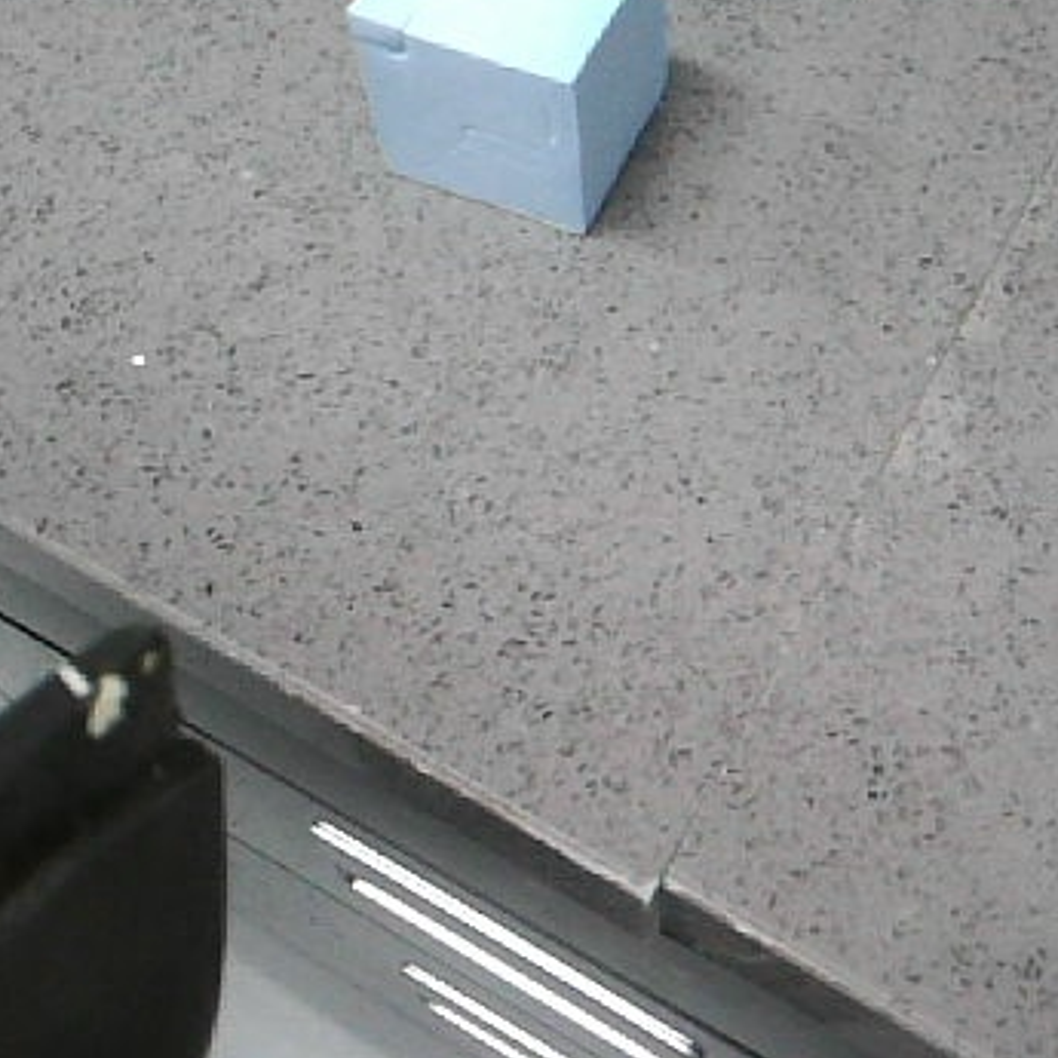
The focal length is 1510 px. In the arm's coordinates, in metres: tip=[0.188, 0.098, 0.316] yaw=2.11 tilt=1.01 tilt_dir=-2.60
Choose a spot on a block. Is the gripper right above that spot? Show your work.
Block: at (510, 38)
Going straight down, the gripper lands: below the image
Error right in the image ≈ -0.043 m
Error up in the image ≈ 0.228 m
Image right, in the arm's axes = (cos(yaw), sin(yaw)) = (cos(2.11), sin(2.11)) = (-0.513, 0.858)
Image up, in the arm's axes = (-sin(yaw), cos(yaw)) = (-0.858, -0.513)
Move = error right × image right + error up × image up = -0.043 × (-0.513, 0.858) + 0.228 × (-0.858, -0.513) = (-0.174, -0.154) m
New position = tip + move = (0.188, 0.098) + (-0.174, -0.154) = (0.014, -0.056) m
Length of the move = √((-0.174)² + (-0.154)²) = 0.232 m
Lined up (within 0.02 m)? 0.232 ≥ 0.02, so no
